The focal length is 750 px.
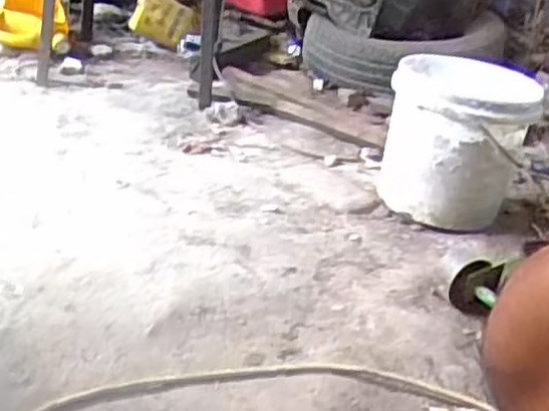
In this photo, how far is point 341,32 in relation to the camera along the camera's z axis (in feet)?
6.145

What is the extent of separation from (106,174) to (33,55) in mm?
635

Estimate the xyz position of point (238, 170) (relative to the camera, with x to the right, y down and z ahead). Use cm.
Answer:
(-7.1, -6.8, 147.1)

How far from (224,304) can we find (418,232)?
41.5 centimetres

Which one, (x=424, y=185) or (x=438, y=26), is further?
(x=438, y=26)

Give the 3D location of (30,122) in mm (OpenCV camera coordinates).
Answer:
(-494, -168, 1502)

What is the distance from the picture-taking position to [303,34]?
2.029m

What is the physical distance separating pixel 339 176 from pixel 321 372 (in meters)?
0.598

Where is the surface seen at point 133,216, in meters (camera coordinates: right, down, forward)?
(-0.241, 0.018, 1.276)

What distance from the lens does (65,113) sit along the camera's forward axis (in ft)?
5.181

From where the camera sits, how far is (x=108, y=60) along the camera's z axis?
6.143 feet

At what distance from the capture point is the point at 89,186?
1.369m

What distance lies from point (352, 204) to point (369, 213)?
0.121 ft

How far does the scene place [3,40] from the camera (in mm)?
1902

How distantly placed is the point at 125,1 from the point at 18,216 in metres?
0.974

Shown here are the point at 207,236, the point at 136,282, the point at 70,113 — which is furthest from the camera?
the point at 70,113

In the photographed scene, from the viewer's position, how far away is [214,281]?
1.128 m

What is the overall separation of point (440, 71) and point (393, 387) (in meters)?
0.667

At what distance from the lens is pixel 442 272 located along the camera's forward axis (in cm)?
110.0

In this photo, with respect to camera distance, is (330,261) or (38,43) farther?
(38,43)

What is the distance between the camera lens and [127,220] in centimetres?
126.6

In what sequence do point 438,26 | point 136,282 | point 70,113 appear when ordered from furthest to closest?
point 438,26, point 70,113, point 136,282

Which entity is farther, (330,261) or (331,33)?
(331,33)
